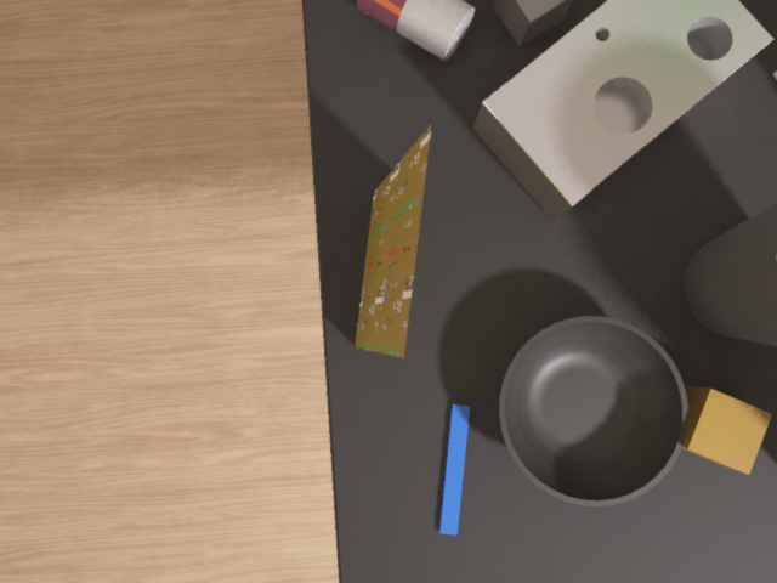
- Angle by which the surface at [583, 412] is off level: 0°
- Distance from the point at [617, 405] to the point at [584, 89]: 17.7 cm
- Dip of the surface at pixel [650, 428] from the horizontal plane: 49°
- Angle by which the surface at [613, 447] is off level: 32°
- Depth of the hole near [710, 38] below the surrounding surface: 2.3 cm
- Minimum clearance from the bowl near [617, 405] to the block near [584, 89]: 5.8 cm
